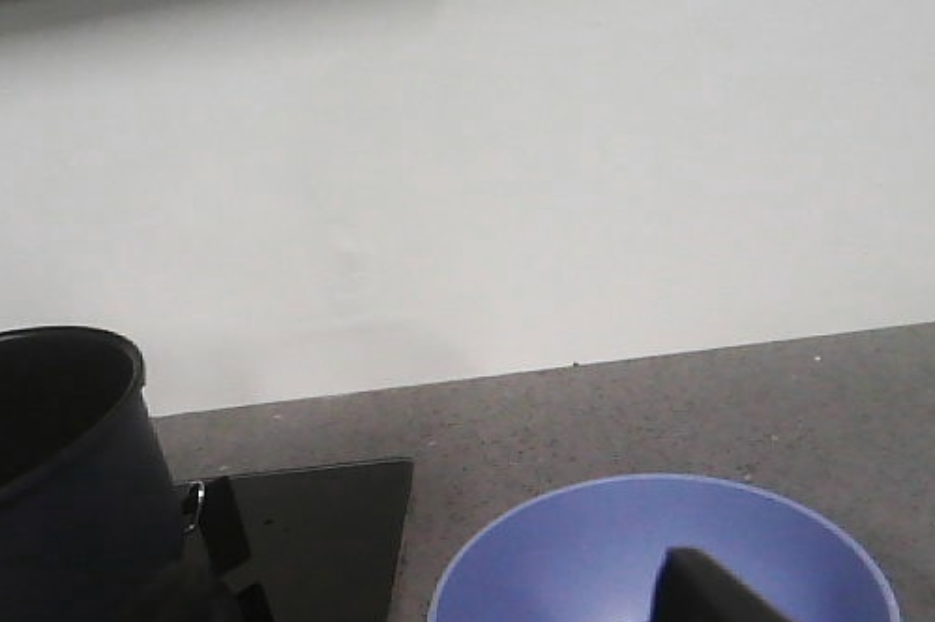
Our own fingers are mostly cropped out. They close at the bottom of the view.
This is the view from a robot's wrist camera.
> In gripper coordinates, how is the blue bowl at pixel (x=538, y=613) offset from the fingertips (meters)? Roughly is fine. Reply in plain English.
Shift 0.04 meters right, 0.15 meters down and 0.21 meters forward.
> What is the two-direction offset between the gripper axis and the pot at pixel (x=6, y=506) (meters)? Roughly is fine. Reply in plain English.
The sideways and vertical offset from the gripper's axis to the pot at pixel (x=6, y=506) is 0.14 meters left and 0.07 meters down.
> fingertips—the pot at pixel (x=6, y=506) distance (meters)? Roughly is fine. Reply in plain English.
I estimate 0.23 meters.
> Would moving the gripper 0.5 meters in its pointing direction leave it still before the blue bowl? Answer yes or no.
No
